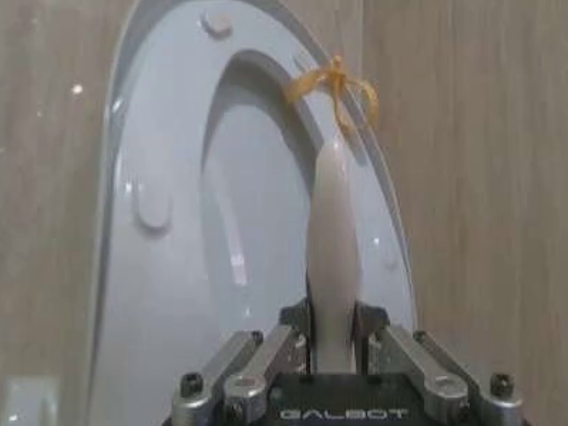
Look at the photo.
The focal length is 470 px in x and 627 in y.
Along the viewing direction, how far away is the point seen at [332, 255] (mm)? 186 millimetres
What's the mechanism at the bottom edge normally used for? It's used for grasping and holding objects.
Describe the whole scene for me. A raised white toilet seat and lid fill much of the view, with brownish wood-look or tiled surfaces on both sides. In front, a black and silver gripper marked GALBOT holds a smooth, white, tapered object. A yellow ribbon-like tie is visible near the object's far tip.
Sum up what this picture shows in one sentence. A robot gripper holds a long white tapered object, with a yellow tie near its tip, in front of a raised white toilet seat and lid.
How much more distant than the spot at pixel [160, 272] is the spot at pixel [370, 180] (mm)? 214 millimetres
